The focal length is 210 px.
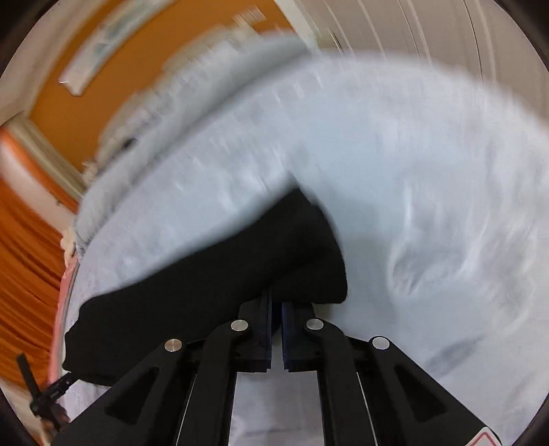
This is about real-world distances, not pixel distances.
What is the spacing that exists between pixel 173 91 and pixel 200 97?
1.766ft

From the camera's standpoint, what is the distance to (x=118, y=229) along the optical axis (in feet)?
2.065

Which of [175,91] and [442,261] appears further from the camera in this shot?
[175,91]

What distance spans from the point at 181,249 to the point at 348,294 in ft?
0.812

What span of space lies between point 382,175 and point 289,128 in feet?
0.659

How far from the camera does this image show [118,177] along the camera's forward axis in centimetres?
85.3

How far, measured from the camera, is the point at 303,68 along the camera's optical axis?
1.805 feet

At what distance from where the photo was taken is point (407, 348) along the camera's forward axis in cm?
10.2

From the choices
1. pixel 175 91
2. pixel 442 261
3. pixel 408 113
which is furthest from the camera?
pixel 175 91

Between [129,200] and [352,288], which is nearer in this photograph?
[352,288]

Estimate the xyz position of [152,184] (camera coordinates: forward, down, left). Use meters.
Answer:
(0.634, -0.161, 0.420)

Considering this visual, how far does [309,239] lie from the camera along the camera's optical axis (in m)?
0.154

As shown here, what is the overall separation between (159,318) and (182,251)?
107 mm

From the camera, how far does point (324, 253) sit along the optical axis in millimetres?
149

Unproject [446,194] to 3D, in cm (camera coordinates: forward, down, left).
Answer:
(13.8, -3.1, -14.7)

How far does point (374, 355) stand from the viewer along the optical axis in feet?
0.202

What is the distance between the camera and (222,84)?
64.5 cm
